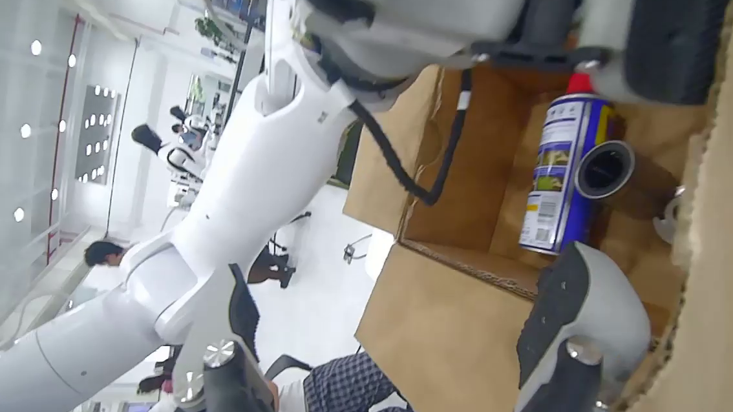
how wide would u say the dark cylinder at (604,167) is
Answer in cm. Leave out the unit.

5

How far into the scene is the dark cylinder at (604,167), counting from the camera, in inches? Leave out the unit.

10

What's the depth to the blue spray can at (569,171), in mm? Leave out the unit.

288

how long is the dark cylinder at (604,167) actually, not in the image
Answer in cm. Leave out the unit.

9

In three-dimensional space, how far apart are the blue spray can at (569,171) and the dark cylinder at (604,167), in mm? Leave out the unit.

32

